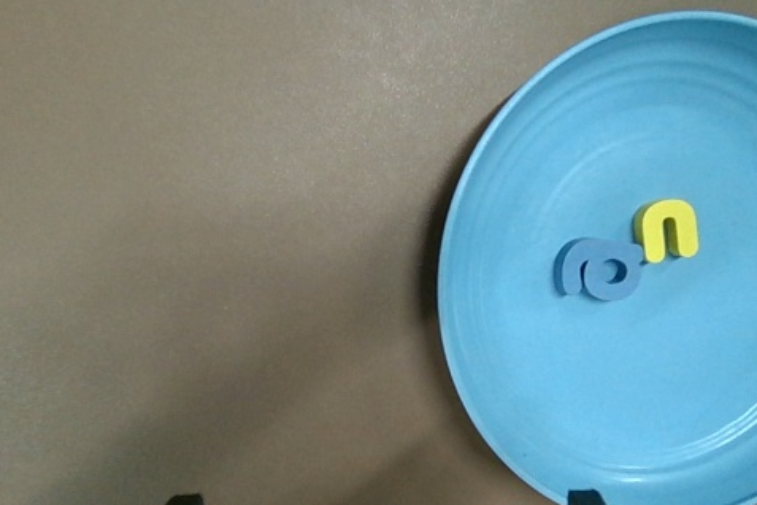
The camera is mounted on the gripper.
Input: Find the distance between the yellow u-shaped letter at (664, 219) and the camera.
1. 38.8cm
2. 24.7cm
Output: 2
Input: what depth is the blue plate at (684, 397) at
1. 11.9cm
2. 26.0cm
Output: 2
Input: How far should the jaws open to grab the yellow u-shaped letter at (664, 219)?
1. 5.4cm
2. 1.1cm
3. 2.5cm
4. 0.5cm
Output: 3
